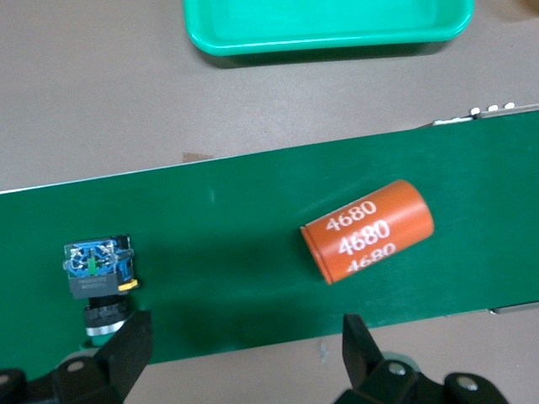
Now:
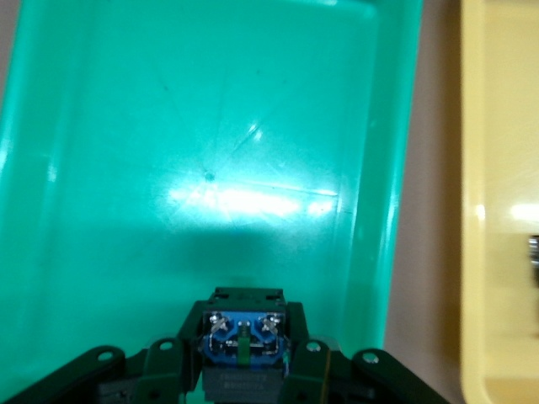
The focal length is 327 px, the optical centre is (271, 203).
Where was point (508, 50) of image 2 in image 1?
out of view
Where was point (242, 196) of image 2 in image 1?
out of view
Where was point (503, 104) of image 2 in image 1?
out of view
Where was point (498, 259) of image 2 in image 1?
out of view
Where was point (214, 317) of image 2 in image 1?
moved
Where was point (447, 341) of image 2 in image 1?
out of view
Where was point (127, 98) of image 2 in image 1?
out of view
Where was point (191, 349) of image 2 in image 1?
on the gripper
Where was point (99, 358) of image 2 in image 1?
on the gripper
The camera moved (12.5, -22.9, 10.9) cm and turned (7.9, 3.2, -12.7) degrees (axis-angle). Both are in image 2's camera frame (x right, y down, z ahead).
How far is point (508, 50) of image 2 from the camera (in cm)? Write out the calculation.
Match in image 1: out of view, so can't triangulate
Depth ~ 25.1 cm
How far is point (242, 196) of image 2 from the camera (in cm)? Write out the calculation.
Match in image 1: out of view, so can't triangulate
Depth ~ 22.7 cm
